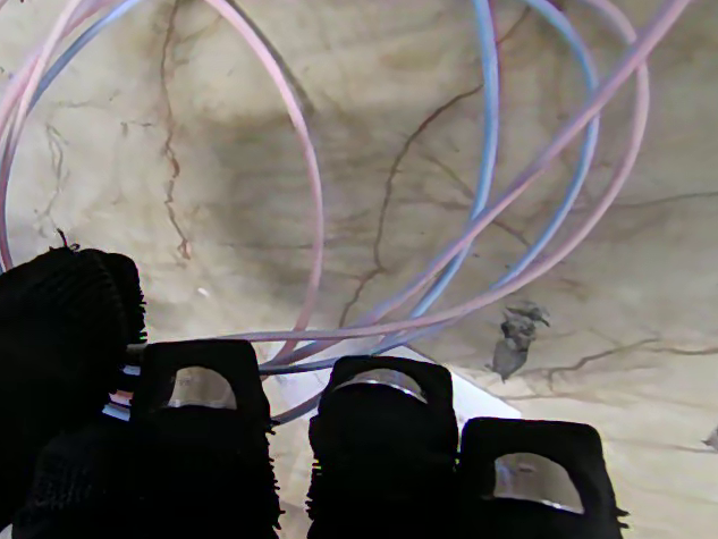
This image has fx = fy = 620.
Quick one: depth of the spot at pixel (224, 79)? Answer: 135 mm.
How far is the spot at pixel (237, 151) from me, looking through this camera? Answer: 154 mm.
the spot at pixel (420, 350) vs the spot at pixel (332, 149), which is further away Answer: The spot at pixel (420, 350).
